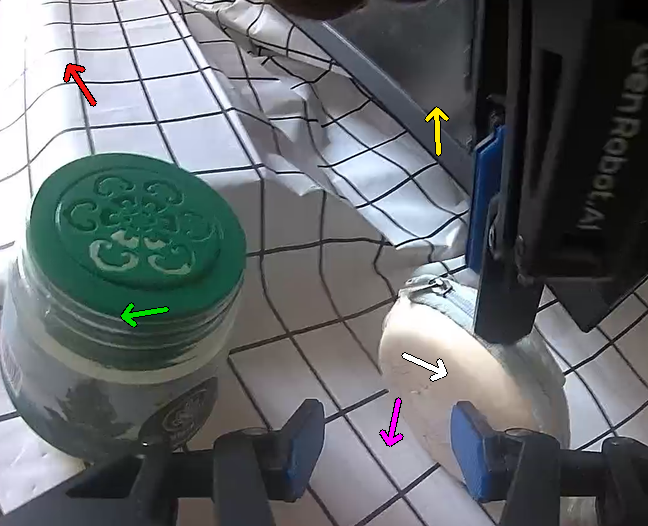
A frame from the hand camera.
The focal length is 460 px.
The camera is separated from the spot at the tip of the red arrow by 237 millimeters.
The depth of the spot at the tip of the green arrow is 100 millimeters.
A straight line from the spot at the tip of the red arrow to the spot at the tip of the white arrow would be 268 millimeters long.
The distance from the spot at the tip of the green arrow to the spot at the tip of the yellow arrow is 224 millimeters.
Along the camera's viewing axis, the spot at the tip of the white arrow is 151 millimeters out.
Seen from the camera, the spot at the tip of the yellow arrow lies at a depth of 264 millimeters.
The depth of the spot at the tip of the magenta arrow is 208 millimeters.
